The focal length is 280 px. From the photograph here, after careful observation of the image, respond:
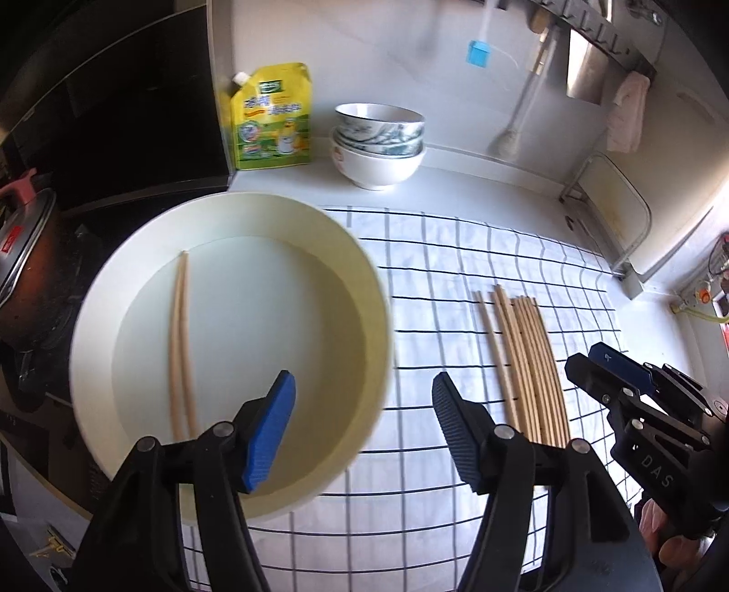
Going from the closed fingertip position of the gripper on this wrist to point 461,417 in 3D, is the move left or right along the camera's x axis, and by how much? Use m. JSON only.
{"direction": "right", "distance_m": 0.033}

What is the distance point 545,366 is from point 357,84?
1.541ft

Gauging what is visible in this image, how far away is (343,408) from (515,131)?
0.515 m

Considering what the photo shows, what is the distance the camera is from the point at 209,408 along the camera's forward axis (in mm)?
195

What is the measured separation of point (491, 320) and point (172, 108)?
515 mm

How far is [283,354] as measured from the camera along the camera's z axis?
0.230 metres

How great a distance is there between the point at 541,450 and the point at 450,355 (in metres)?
0.210

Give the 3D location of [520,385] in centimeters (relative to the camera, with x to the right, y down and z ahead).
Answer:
(16.8, 8.6, 25.9)

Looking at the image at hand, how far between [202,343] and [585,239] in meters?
0.658

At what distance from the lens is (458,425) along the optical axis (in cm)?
8.5

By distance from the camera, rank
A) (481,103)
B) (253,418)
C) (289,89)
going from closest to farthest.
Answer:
(253,418) < (289,89) < (481,103)

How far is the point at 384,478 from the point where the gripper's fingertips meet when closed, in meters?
0.138

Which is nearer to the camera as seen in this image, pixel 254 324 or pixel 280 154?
pixel 254 324

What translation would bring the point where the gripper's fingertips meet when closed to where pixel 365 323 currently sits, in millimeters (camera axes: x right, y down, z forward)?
(1, -19, 120)

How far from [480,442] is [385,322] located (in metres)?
0.131

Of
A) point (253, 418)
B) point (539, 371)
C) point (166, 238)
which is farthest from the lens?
point (539, 371)

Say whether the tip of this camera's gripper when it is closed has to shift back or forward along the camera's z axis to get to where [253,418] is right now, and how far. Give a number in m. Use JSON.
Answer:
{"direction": "back", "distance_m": 0.050}

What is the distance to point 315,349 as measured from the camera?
0.237 m

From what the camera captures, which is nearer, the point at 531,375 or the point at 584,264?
the point at 531,375

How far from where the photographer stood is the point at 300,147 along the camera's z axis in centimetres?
38.9

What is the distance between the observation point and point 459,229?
1.135ft

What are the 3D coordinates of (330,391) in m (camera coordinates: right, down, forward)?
(-0.027, 0.070, 0.219)

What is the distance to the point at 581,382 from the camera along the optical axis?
0.125m

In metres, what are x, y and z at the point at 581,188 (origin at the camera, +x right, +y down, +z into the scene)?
(0.489, -0.264, 0.445)

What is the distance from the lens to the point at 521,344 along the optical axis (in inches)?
11.27

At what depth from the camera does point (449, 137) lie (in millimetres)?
414

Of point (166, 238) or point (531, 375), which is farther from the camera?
point (531, 375)
